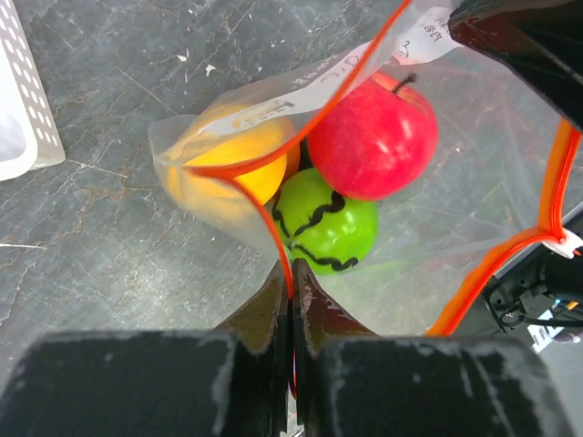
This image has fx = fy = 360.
Out of the surface at (569, 28) and the surface at (556, 286), closest to the camera is the surface at (569, 28).
The surface at (101, 260) appears at a camera distance of 12.1 in.
Along the camera's viewing axis, the surface at (66, 323) is 11.9 in out.
Comparing the surface at (13, 191) and the surface at (404, 154), the more distant object is the surface at (13, 191).
The estimated distance from the surface at (101, 260) to the surface at (404, 154) is 10.4 in.
